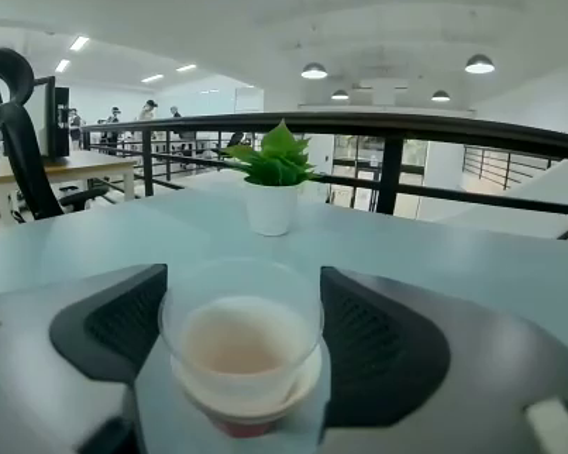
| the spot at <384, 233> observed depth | 459 mm |
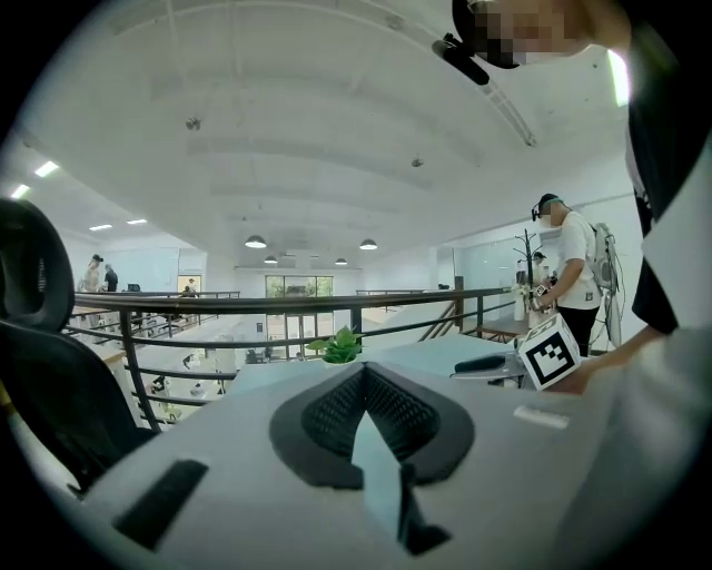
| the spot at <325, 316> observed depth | 8345 mm |
